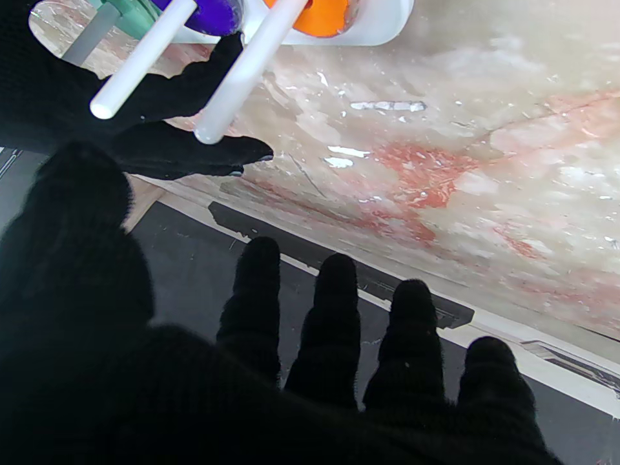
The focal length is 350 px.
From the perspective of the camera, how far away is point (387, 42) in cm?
17.6

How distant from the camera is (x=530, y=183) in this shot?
232 millimetres

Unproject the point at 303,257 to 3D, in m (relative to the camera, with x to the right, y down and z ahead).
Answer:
(-0.012, 0.046, 0.674)

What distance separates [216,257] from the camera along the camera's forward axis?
0.726 metres

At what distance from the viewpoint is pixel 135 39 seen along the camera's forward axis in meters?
0.270

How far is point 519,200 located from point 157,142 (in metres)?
0.250

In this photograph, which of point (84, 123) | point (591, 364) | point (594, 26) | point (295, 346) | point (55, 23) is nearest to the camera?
point (594, 26)

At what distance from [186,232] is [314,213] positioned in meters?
0.371

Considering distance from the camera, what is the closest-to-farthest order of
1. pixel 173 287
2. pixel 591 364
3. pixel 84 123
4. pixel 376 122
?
pixel 84 123
pixel 376 122
pixel 591 364
pixel 173 287

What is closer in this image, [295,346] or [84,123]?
[84,123]

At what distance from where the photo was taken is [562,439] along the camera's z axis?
44.8 cm

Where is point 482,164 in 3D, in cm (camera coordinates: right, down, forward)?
(11.6, -4.6, 23.7)

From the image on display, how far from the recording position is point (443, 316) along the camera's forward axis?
1.799 feet

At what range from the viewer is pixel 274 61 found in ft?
0.757

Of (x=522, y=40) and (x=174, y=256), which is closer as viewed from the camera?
(x=522, y=40)

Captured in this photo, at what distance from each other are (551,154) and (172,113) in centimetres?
21.4

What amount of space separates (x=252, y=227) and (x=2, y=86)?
1.874 feet

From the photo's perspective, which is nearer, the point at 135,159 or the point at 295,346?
the point at 135,159

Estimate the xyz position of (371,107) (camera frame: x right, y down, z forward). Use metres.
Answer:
(0.040, -0.082, 0.232)

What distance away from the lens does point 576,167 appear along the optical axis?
201mm

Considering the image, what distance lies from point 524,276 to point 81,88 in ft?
1.409

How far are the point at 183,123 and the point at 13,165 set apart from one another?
75.0cm

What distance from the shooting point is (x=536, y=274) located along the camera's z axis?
0.371 metres
